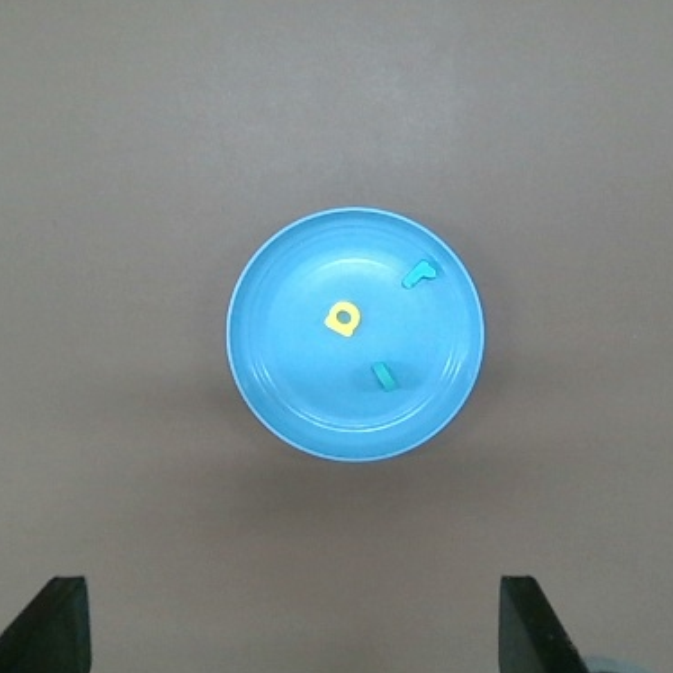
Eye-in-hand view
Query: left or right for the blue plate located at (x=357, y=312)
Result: Right, no doubt.
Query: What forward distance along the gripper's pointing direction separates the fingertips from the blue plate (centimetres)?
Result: 39.0 centimeters or so.
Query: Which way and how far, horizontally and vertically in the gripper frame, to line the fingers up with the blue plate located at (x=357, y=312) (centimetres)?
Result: The gripper should go 2.3 centimeters right and 4.1 centimeters up.
